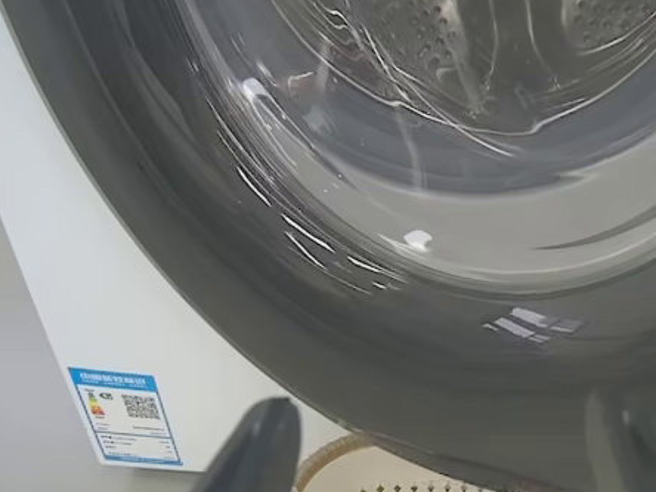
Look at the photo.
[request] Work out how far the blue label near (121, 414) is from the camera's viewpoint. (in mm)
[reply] 602 mm
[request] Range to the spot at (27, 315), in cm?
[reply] 83.8 cm
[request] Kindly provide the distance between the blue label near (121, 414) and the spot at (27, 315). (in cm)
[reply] 28.8 cm
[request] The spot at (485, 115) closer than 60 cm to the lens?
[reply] yes
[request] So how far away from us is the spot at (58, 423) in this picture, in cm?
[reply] 71.4 cm
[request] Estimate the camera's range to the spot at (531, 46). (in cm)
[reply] 41.8 cm
